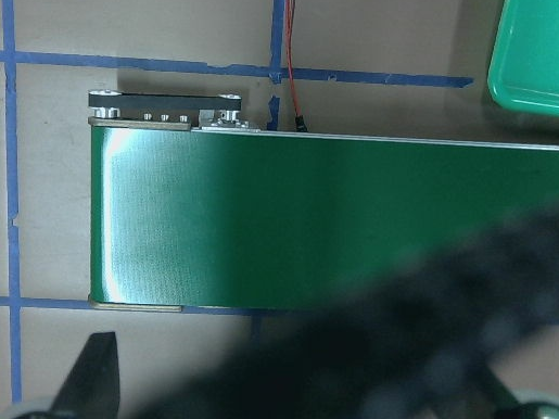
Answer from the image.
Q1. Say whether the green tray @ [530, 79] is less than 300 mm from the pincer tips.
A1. No

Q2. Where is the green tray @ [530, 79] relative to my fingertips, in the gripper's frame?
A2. Right: 272 mm / up: 100 mm / forward: 321 mm

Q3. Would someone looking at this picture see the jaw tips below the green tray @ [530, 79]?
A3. Yes

